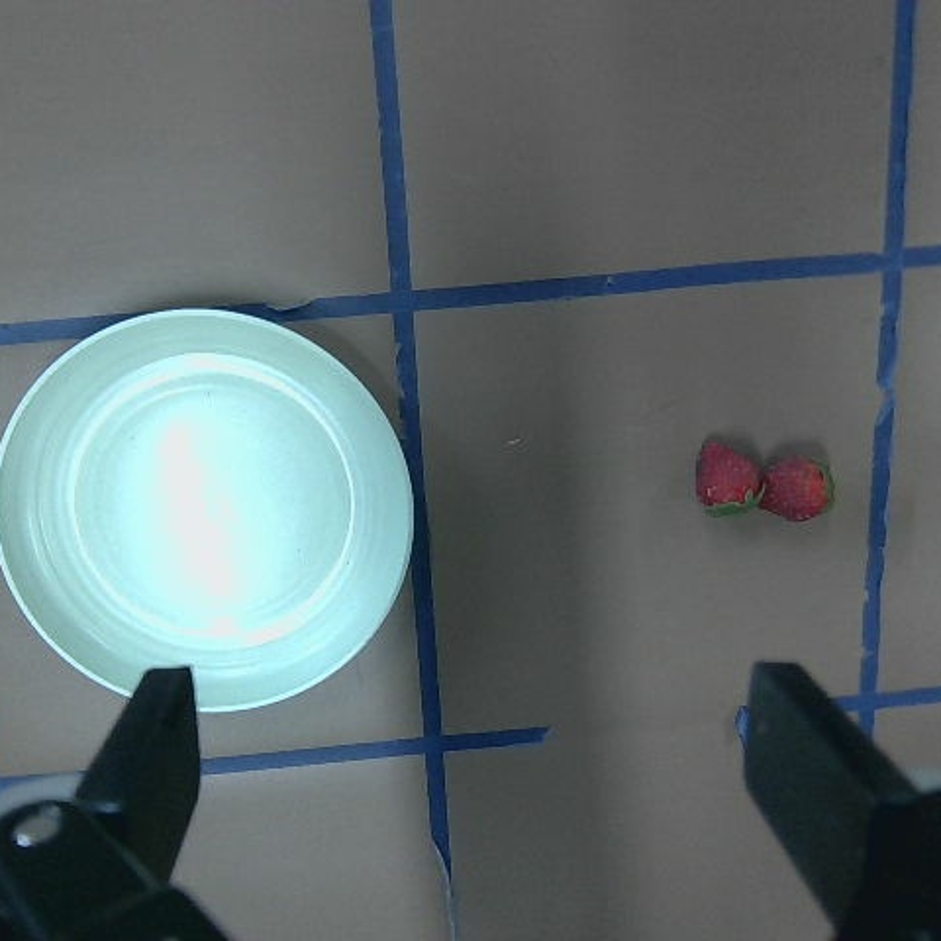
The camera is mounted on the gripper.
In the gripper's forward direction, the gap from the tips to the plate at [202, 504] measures 28.6 centimetres.
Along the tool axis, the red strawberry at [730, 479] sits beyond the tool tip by 28.4 centimetres.
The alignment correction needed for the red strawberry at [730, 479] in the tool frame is 13.8 centimetres right and 2.5 centimetres down.
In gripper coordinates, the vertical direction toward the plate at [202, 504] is down.
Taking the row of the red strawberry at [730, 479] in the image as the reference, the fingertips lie below it.
